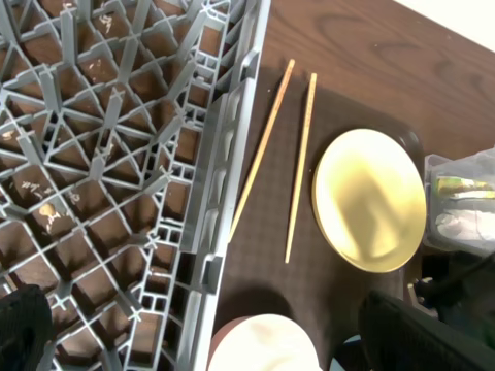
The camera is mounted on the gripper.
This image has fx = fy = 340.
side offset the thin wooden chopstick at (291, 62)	11.4 cm right
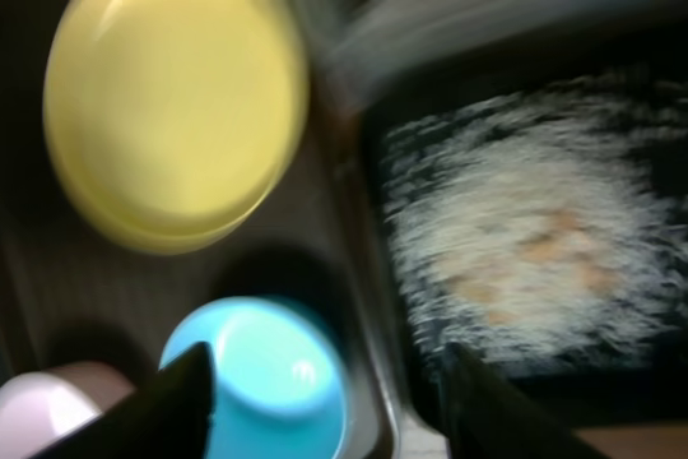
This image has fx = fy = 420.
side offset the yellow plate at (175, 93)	10.2 cm left
